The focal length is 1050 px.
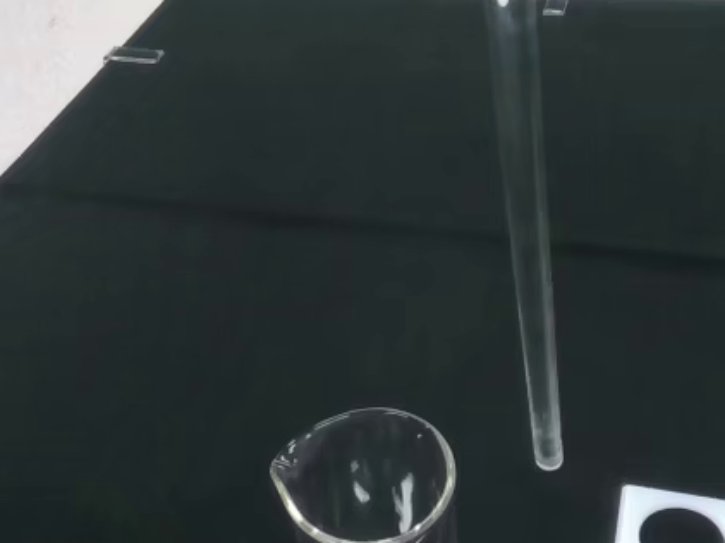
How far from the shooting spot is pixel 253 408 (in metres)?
0.568

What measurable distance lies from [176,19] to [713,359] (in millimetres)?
580

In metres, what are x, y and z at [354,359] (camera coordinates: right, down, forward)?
(-0.004, 0.050, 0.586)

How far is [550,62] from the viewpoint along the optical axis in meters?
0.809

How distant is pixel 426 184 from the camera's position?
70.6 cm

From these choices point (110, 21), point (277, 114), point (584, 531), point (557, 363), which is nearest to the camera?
point (584, 531)

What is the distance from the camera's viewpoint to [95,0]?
8.356ft

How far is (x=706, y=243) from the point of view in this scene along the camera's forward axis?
629 millimetres

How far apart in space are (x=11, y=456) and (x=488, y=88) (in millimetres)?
431

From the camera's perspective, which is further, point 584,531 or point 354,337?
point 354,337

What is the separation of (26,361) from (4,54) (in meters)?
1.963

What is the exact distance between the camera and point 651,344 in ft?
1.867

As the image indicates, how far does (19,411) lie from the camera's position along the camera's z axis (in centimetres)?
58.6

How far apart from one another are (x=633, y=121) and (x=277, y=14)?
0.342 metres

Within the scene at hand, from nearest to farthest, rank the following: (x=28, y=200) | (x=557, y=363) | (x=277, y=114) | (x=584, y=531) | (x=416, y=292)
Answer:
(x=584, y=531) → (x=557, y=363) → (x=416, y=292) → (x=28, y=200) → (x=277, y=114)

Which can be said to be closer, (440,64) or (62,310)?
(62,310)

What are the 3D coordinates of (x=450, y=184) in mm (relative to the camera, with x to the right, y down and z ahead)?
(59, -58, 703)

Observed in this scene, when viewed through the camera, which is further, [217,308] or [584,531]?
[217,308]

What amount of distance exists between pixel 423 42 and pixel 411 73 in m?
0.050

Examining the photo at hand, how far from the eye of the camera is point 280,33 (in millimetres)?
893

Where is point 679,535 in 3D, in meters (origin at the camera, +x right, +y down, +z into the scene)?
(0.117, 0.097, 0.382)

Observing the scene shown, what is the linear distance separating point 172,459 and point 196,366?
0.218 ft

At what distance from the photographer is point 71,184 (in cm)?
75.2
